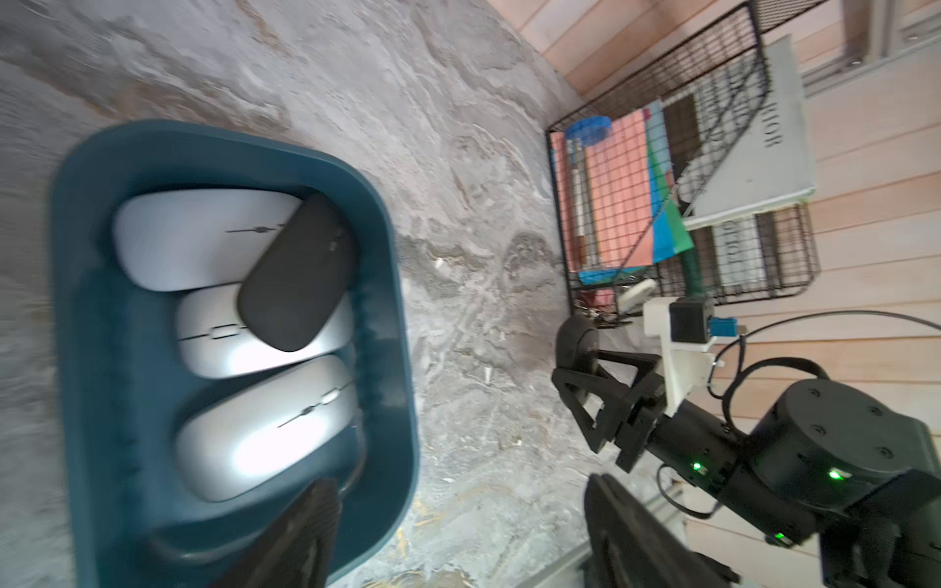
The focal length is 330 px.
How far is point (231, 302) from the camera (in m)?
0.21
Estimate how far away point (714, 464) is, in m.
0.26
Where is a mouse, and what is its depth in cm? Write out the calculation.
Pixel: (269, 425)
Edge pixels: (247, 388), (287, 468)
Apparent size = √((287 - 247)² + (468 - 388)²) = 89 px
Real size ≈ 5.7 cm
Distance = focal length · real size / apparent size = 330 · 5.7 / 89 = 21.1 cm
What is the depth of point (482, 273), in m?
0.39
